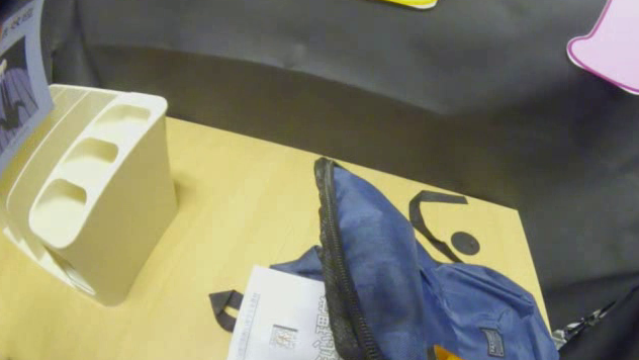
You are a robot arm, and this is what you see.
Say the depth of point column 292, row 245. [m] Approx. 0.492 meters.
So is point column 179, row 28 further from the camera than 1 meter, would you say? No.
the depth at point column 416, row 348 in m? Approx. 0.108 meters.
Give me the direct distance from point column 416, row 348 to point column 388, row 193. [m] Approx. 0.525 meters.
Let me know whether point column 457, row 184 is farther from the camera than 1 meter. No.
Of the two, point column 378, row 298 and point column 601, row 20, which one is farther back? Point column 601, row 20.
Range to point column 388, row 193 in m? Approx. 0.623 meters.
